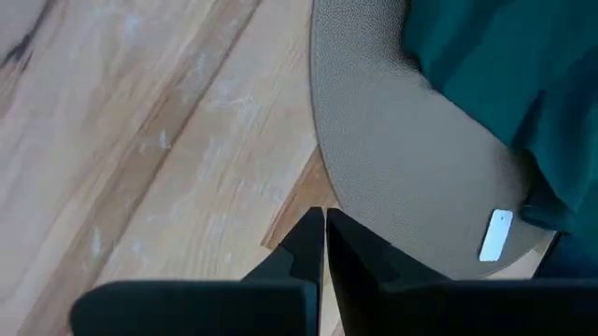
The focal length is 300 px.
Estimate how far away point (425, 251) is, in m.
0.25
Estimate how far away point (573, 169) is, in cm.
26.3
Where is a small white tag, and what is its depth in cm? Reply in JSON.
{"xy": [494, 234], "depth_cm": 28.8}
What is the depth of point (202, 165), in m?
0.16
